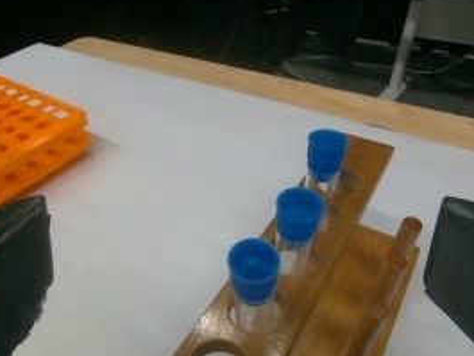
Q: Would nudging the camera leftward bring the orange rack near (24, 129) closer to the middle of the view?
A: yes
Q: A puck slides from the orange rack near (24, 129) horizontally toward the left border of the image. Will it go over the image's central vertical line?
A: no
